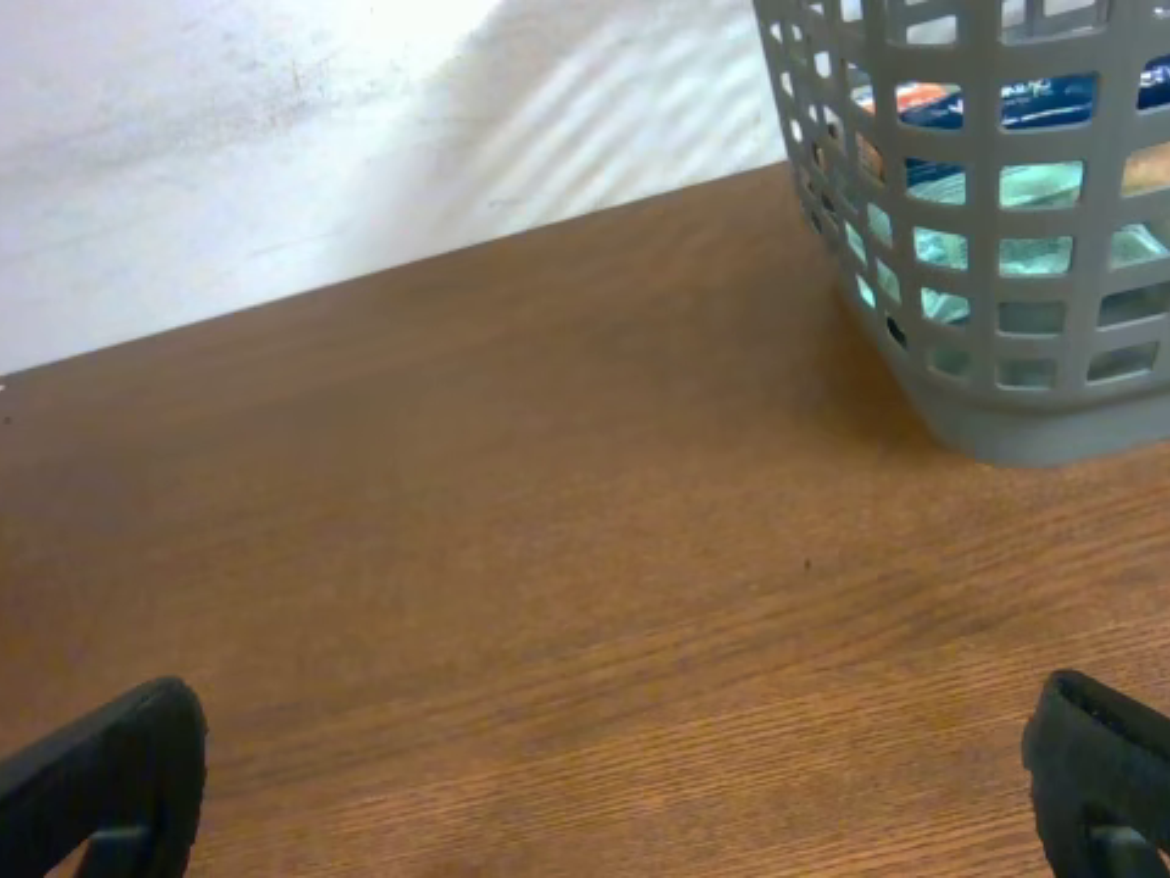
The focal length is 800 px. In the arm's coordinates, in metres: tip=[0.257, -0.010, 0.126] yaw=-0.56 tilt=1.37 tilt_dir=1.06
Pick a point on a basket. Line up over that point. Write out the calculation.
Basket: pixel (1107, 303)
Spot straight below the gripper: below the image
Gap right in the image: about 0.136 m
Gap up in the image: about 0.173 m
Image right, in the arm's axes = (cos(yaw), sin(yaw)) = (cos(-0.56), sin(-0.56)) = (0.847, -0.531)
Image up, in the arm's axes = (-sin(yaw), cos(yaw)) = (0.531, 0.847)
Move = gap right * image right + gap up * image up = 0.136 * (0.847, -0.531) + 0.173 * (0.531, 0.847) = (0.207, 0.074) m
Target = tip + move = (0.257, -0.010) + (0.207, 0.074) = (0.464, 0.064) m
Distance to move = sqrt(0.207^2 + 0.074^2) = 0.220 m
Lined up to begin with (within 0.02 m)? 0.220 >= 0.02, so no
